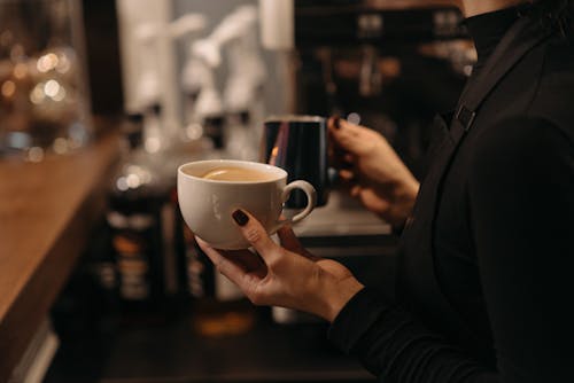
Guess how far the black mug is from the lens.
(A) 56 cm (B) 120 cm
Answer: (B)
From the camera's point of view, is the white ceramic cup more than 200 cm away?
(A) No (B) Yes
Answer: (A)
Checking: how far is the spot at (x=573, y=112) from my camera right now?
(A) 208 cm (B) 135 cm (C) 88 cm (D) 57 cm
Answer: (C)
